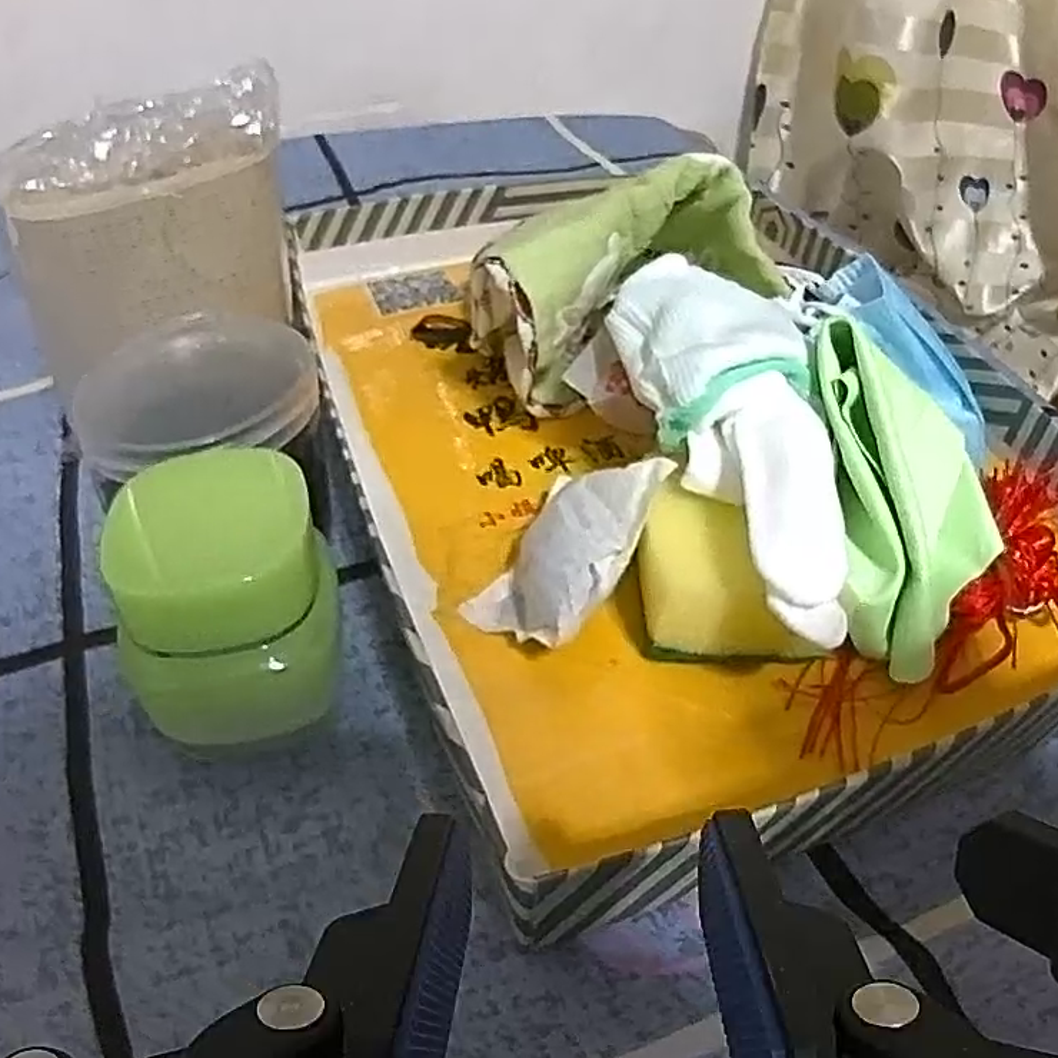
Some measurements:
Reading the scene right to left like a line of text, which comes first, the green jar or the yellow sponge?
the yellow sponge
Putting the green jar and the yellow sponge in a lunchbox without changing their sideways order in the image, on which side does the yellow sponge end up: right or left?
right
